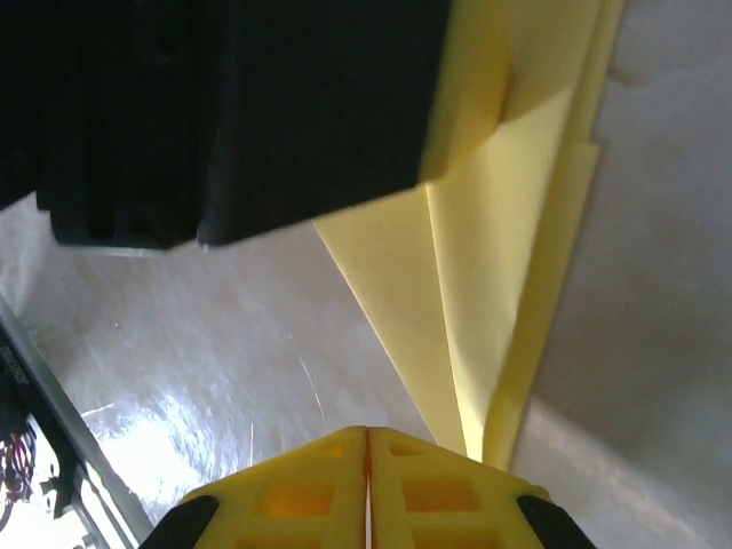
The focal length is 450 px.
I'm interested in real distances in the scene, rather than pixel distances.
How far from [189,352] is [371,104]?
16.1 centimetres

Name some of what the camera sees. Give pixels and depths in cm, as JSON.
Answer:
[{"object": "paper", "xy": [503, 229], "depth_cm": 10.6}]

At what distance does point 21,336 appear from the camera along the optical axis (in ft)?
1.069

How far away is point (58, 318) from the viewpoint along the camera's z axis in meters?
0.278

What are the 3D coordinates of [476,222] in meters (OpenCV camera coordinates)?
(0.027, -0.014, 0.109)

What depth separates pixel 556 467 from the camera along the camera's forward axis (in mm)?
106

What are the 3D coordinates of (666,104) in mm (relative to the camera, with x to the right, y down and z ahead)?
(57, -33, 84)

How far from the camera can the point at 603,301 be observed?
9.6cm

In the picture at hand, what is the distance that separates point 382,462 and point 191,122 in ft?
0.195

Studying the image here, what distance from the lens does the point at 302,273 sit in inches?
5.81

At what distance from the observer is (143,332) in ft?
0.708

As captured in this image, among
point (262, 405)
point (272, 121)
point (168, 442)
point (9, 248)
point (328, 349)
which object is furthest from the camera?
point (9, 248)

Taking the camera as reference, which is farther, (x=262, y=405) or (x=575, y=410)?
(x=262, y=405)

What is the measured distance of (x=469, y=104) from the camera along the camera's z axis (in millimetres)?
78

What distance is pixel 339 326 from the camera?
0.141 m

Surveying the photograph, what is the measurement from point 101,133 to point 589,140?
0.089m

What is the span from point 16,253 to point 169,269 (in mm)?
193

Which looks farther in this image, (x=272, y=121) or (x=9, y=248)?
(x=9, y=248)
